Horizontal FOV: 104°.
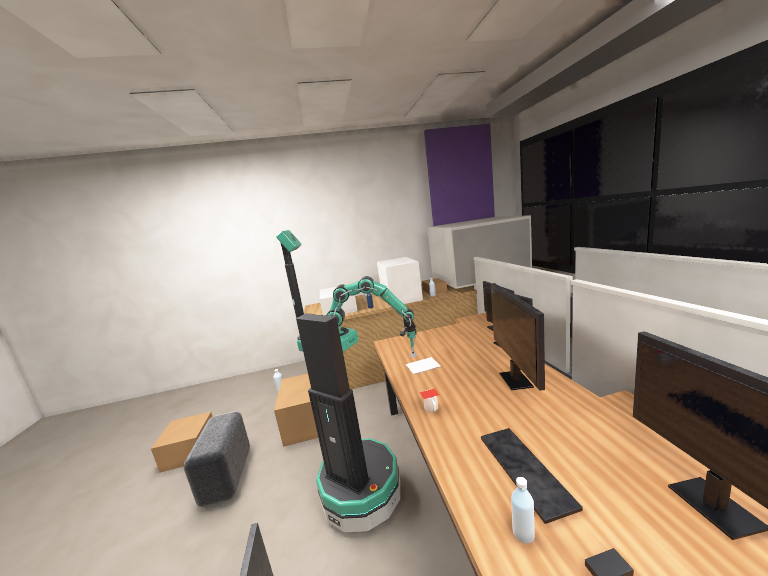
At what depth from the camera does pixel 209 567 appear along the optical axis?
1804 mm

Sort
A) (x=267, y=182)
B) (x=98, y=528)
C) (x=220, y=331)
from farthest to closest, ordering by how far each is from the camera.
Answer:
(x=220, y=331) → (x=267, y=182) → (x=98, y=528)

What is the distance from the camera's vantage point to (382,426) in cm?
279.8

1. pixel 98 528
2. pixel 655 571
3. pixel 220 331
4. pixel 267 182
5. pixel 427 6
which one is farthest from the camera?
pixel 220 331

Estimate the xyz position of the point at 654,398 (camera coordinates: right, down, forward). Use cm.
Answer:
(107.9, 44.1, 120.2)

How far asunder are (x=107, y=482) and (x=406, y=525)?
2.620 m

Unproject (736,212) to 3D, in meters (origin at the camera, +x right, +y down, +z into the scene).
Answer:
(2.448, -0.524, 2.093)

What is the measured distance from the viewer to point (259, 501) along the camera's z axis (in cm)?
219.9

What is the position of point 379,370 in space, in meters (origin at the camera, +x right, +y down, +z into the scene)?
(-0.052, 0.959, 3.504)

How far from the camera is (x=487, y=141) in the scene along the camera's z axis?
397.8 cm

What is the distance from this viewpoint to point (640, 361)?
1238mm

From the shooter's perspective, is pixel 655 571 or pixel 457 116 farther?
pixel 457 116

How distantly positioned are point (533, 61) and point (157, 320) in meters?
5.002

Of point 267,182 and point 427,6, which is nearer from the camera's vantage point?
point 427,6

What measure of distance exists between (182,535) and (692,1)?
14.588ft

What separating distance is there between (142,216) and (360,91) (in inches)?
116.54

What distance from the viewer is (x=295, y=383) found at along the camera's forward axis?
9.931ft

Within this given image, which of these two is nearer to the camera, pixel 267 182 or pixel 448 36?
pixel 448 36

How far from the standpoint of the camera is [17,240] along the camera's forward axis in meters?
3.402

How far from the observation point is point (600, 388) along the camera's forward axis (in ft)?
6.566

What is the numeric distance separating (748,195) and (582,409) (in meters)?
1.919

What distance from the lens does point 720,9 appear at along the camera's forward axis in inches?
81.98

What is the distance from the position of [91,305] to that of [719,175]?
6.240 metres
